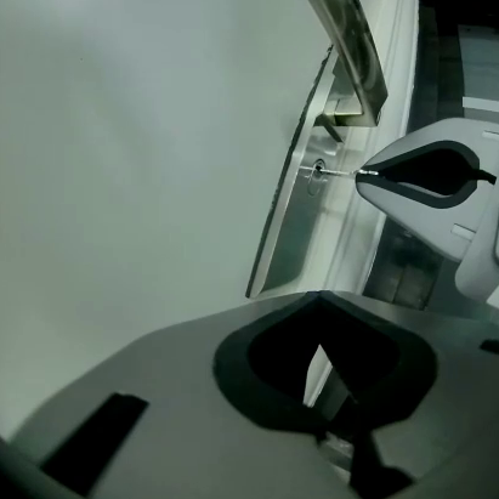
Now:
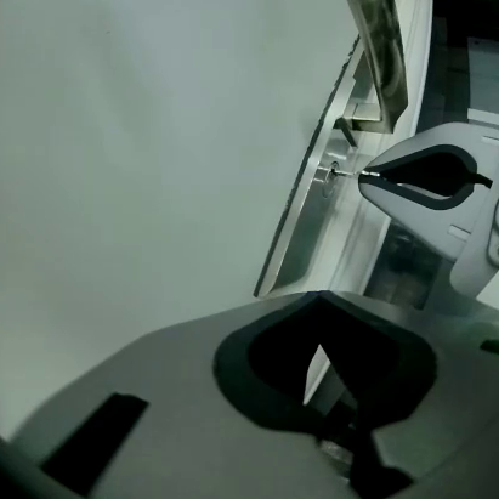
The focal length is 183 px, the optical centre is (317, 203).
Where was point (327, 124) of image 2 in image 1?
[308, 121]
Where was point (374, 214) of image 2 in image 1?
[368, 210]
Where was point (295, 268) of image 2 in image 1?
[289, 268]
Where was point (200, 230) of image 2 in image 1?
[186, 231]
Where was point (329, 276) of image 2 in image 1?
[324, 273]
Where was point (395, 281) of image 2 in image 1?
[398, 275]
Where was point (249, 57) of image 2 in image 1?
[221, 65]
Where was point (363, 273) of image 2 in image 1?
[361, 270]
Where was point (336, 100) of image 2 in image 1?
[317, 97]
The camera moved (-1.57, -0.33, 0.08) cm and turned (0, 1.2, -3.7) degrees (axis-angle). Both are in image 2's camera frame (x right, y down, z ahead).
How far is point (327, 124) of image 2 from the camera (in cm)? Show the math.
Match in image 1: (308, 121)
Lens distortion: small
Without the rotation = (308, 121) rotated by (0, -1.2, 3.7) degrees = (309, 120)
Shift in x = 309 − 327 = -18 px
Pixels from centre = 309 − 317 = -8 px
Depth = (focal length × move right − pixels from centre × move ahead) / shift = (183 × (-1.57) − (-8) × 0.08) / (-18) = (-287.31 − (-0.64)) / (-18) = -286.67 / (-18) = 15.9 cm
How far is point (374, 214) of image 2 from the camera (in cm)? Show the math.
Match in image 1: (368, 210)
Lens distortion: small
Without the rotation = (368, 210) rotated by (0, -1.2, 3.7) degrees = (363, 213)
Shift in x = 363 − 374 = -11 px
Pixels from centre = 363 − 317 = 46 px
Depth = (focal length × move right − pixels from centre × move ahead) / shift = (183 × (-1.57) − 46 × 0.08) / (-11) = (-287.31 − 3.68) / (-11) = -290.99 / (-11) = 26.5 cm
